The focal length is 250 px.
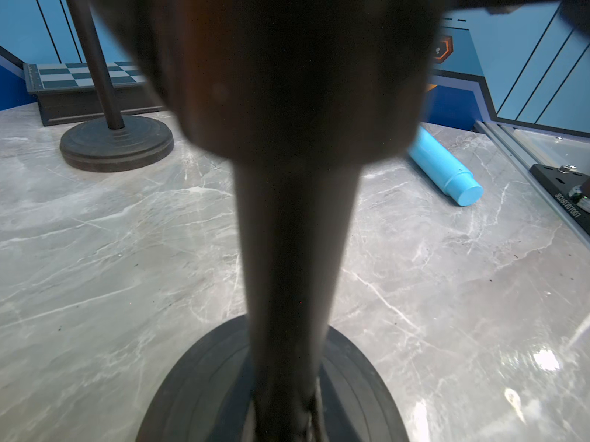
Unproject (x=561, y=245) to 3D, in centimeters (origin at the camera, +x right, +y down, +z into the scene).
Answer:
(25.5, 2.1, 25.0)

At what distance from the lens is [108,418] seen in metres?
0.109

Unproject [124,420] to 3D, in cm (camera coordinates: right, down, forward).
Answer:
(-7.7, 8.4, 10.9)

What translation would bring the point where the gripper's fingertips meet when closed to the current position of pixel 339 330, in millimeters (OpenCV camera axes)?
(31, 14, 59)

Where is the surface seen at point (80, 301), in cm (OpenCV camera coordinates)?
(-13.0, 4.6, 14.5)

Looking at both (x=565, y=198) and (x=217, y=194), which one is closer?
(x=217, y=194)

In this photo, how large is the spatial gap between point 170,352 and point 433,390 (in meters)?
0.142

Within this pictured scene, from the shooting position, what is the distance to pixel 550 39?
1.451ft

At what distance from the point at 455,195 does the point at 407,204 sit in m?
0.053

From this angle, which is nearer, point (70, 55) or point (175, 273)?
point (175, 273)

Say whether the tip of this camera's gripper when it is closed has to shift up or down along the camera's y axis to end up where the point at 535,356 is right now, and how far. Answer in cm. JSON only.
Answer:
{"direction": "down", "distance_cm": 2.9}

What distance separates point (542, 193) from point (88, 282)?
0.478 m

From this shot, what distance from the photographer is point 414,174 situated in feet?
1.058

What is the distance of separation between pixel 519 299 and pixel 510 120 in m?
0.503

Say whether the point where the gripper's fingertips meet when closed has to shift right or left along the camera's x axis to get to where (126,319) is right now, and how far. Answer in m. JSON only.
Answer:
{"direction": "left", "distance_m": 0.094}

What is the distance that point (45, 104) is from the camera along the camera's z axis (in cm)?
29.5

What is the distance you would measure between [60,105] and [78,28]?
0.464 ft

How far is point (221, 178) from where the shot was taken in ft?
0.857

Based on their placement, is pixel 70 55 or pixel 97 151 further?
pixel 70 55

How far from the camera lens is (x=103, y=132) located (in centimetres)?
25.8

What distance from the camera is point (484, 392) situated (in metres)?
0.141

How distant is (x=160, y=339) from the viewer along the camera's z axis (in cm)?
13.6

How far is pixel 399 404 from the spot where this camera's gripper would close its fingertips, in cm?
7.8

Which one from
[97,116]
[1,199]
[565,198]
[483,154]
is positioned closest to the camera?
[1,199]

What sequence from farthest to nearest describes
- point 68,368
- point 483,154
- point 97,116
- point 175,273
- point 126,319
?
1. point 483,154
2. point 97,116
3. point 175,273
4. point 126,319
5. point 68,368

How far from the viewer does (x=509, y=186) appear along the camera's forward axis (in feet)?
1.085

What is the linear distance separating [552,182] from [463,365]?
0.314 m
